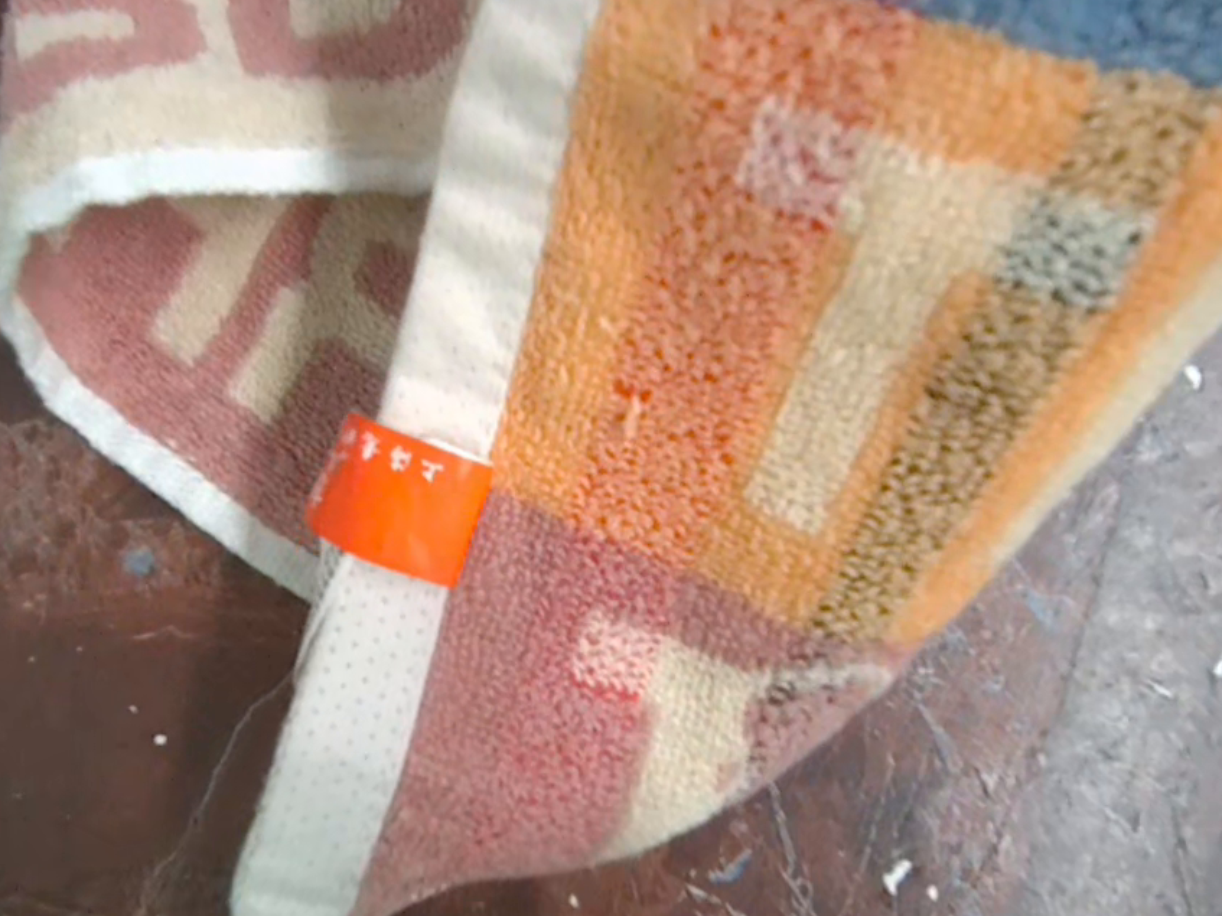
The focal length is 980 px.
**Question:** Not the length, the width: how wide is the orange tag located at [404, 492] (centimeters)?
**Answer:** 2.0cm

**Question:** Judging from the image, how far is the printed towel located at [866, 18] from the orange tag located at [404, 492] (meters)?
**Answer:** 0.065m

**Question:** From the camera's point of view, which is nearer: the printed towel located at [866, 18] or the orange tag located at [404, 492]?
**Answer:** the printed towel

